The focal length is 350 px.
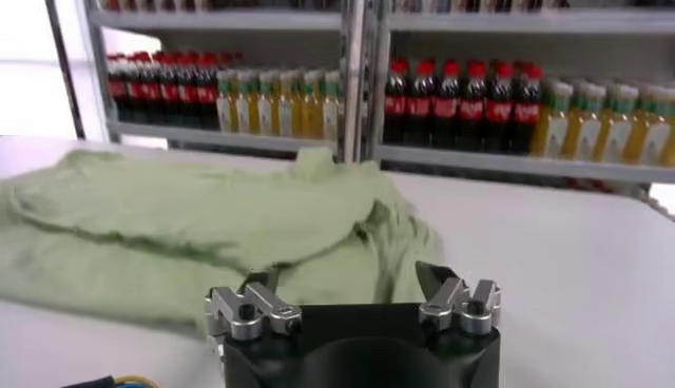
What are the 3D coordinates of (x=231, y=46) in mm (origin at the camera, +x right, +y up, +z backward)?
(-435, 598, -1378)

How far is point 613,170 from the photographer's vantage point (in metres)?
0.891

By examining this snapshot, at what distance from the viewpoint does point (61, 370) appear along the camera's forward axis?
0.220 m

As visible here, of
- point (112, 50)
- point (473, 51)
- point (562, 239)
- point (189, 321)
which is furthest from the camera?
point (112, 50)

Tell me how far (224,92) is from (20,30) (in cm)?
184.0

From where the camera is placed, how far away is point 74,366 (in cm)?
22.3

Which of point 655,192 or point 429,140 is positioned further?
point 655,192

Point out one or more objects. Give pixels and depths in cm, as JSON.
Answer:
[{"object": "shirt", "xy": [180, 221], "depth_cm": 39.6}]

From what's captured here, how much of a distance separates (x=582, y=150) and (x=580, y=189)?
0.676 ft

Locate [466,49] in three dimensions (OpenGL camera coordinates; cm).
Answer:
(42.5, 50.6, -118.2)

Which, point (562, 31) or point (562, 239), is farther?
point (562, 31)

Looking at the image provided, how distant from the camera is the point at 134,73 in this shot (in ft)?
3.884

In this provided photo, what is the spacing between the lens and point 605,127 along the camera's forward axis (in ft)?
2.916

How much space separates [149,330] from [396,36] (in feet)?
3.894

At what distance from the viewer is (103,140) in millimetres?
2126

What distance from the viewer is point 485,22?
886mm

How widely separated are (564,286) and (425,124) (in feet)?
2.484

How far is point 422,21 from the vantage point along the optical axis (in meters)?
0.918
